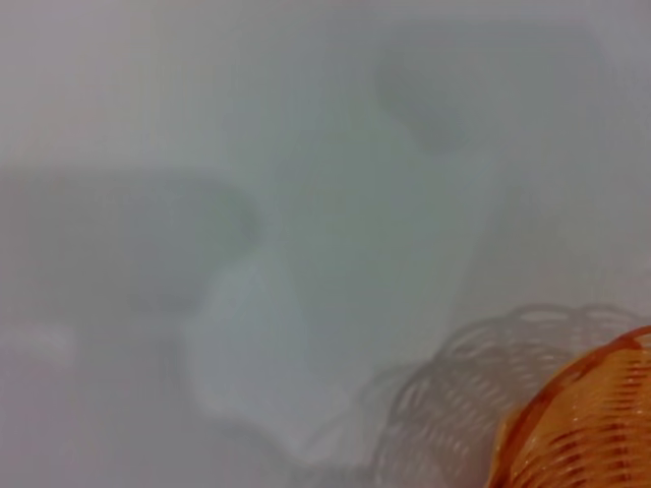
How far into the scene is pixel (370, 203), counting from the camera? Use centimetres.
Estimated at 23.6 centimetres.
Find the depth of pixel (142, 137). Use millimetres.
The depth is 218 millimetres.
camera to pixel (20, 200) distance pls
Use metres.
Pixel (20, 200) sits about 0.202 metres away.
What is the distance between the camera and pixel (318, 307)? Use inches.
Approximately 8.7 inches.
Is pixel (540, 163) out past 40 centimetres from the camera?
no
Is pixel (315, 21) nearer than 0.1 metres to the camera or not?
no
